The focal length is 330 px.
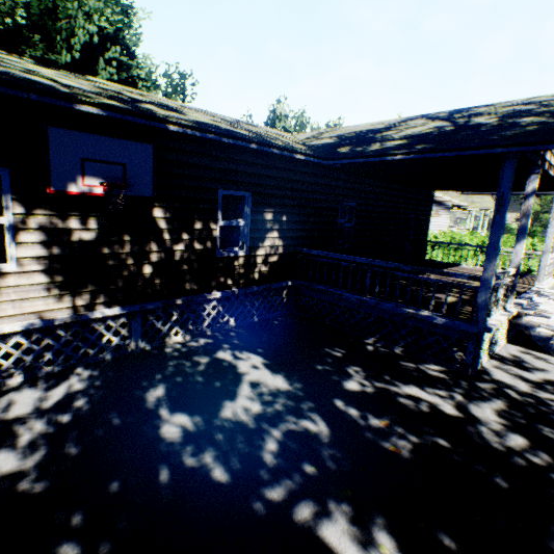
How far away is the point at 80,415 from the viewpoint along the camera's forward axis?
4.81m

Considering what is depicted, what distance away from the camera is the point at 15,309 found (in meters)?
5.22

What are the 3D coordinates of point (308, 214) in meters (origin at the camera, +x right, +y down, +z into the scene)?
(0.92, -1.92, 10.21)

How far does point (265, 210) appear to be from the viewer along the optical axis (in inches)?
350

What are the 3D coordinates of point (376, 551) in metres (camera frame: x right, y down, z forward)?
(0.95, 2.64, 3.32)

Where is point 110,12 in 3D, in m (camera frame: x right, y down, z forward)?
(-12.48, -19.78, 23.77)

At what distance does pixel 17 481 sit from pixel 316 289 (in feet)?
24.4

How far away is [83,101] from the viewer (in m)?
4.29

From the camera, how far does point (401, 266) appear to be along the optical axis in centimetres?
797

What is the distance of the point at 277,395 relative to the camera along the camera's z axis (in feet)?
19.2

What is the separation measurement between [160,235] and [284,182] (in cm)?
395

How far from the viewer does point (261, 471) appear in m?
4.14

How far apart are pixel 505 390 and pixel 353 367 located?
283cm

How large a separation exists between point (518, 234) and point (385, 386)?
527 cm

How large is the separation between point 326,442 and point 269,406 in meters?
1.10

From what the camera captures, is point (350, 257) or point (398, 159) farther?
point (350, 257)

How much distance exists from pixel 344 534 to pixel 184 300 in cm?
529

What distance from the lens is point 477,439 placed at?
519 cm

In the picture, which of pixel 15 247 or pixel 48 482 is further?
pixel 15 247

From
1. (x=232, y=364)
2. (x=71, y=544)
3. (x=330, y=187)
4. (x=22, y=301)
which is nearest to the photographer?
(x=71, y=544)

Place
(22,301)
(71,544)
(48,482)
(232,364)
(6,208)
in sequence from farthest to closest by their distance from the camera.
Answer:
(232,364) → (22,301) → (6,208) → (48,482) → (71,544)

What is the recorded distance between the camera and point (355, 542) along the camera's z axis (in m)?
3.39

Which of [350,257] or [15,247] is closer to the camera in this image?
[15,247]
